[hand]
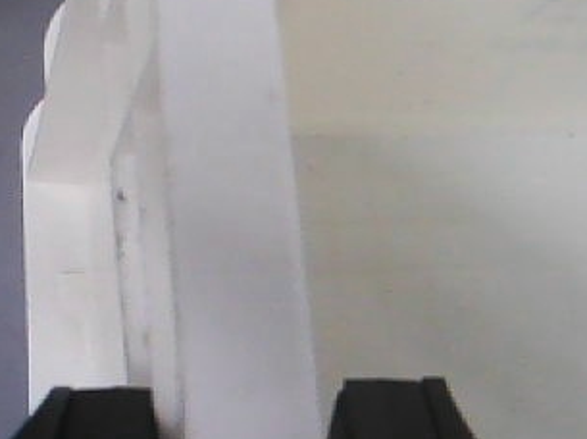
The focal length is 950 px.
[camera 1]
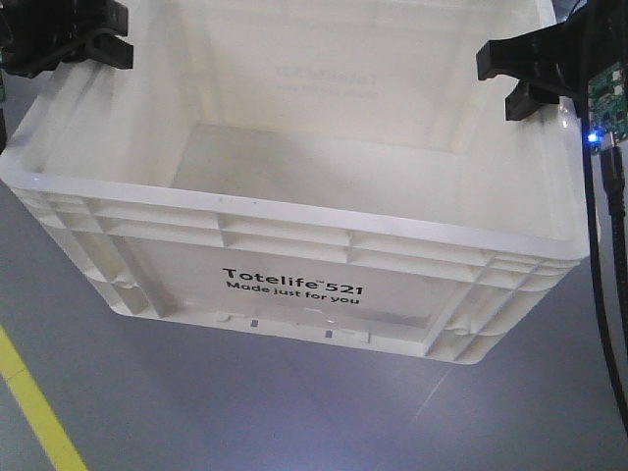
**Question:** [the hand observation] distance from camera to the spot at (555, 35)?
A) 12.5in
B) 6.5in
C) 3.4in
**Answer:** A)

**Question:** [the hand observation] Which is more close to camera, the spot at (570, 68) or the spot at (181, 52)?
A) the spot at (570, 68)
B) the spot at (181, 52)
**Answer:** B)

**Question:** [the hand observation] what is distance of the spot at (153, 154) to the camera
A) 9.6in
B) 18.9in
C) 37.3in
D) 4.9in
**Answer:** D)

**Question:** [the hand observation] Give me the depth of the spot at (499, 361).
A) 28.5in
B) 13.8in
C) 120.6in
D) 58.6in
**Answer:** B)

